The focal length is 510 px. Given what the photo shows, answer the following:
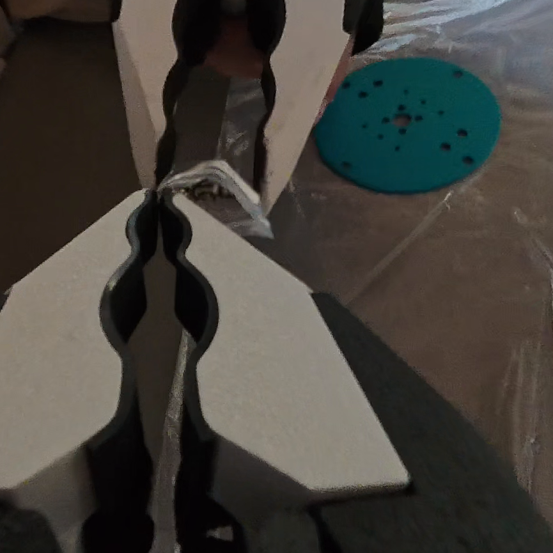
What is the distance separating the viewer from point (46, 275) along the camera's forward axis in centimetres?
9.4

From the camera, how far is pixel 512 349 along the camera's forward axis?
0.21 metres

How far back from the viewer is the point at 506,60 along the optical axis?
0.27 metres

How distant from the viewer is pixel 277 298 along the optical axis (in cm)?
9.7

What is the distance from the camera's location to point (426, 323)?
8.53 inches

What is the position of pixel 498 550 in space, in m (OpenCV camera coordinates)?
(0.023, 0.030, 0.066)

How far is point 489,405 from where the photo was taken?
0.20m

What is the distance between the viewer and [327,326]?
0.09 m

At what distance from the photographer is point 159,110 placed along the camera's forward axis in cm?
15.7

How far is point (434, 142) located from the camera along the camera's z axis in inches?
9.92
